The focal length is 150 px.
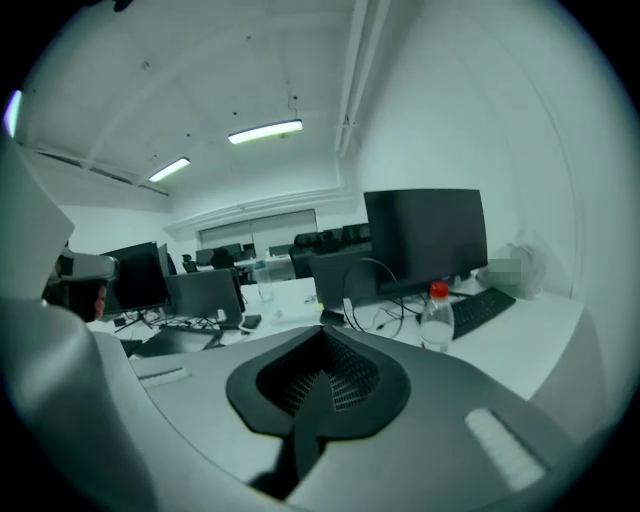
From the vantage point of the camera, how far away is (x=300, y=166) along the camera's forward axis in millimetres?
3320

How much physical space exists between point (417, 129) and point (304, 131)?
2.47 m

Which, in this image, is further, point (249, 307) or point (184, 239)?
point (184, 239)

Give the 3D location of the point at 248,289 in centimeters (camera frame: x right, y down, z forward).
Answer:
(-60.6, 30.8, 116.1)

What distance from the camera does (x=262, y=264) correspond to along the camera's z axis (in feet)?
2.76

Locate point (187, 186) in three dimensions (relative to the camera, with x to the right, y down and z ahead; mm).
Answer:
(-3897, -1922, 3315)

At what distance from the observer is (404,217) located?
1.588ft

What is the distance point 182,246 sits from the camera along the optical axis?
12.163 ft

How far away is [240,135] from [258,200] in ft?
4.67

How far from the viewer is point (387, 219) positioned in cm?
48.4

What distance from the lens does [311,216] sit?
3.81 m

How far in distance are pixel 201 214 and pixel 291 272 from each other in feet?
8.98

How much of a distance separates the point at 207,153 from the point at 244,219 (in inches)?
74.47

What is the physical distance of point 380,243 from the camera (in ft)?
1.60

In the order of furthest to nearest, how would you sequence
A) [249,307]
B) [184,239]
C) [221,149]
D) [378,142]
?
[184,239], [221,149], [378,142], [249,307]

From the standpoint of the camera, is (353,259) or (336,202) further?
(336,202)

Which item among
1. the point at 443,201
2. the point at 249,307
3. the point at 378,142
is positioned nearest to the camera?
the point at 443,201

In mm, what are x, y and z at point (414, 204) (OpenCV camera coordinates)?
(337, -174, 482)

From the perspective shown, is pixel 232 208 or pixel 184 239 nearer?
pixel 232 208

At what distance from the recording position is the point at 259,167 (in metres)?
3.31

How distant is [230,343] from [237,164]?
167.92 inches

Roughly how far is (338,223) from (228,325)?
3422mm

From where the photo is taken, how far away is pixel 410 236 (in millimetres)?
488
